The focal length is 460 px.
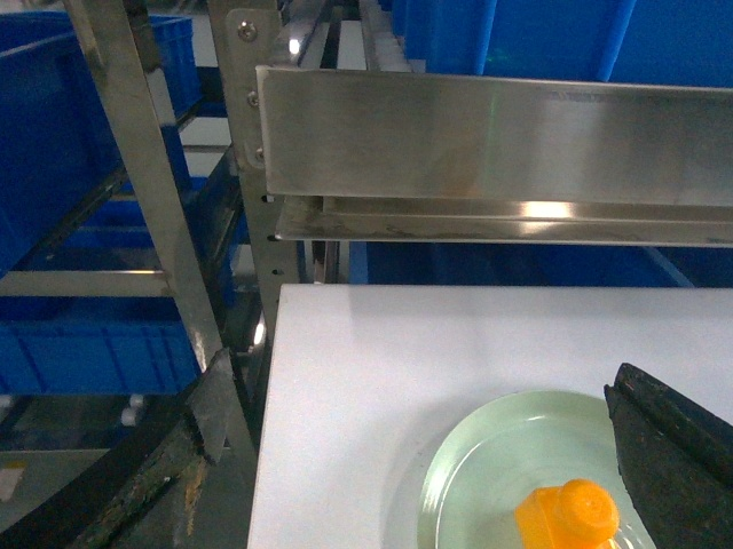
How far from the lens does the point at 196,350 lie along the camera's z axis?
55.7cm

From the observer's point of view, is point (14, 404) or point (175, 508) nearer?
point (175, 508)

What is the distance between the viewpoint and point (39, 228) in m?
0.479

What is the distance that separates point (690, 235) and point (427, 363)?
7.79 inches

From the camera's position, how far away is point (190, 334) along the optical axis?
533 mm

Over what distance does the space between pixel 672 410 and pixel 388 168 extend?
0.659 feet

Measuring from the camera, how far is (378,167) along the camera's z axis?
0.256 meters

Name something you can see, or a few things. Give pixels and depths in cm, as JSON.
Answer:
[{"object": "yellow block", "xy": [569, 517], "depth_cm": 20.0}]

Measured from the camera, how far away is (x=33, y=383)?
30.85 inches

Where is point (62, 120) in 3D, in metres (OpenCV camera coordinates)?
(-0.351, -0.183, 0.510)

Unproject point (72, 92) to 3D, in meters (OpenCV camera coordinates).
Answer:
(-0.349, -0.222, 0.525)

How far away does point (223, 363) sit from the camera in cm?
10.8

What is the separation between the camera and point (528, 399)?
0.949 feet

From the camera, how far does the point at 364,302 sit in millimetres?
356

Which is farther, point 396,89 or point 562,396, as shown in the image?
point 562,396

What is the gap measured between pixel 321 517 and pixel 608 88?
10.77 inches

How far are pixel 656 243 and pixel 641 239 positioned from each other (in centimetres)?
1.1

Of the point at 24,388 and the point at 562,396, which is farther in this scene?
the point at 24,388
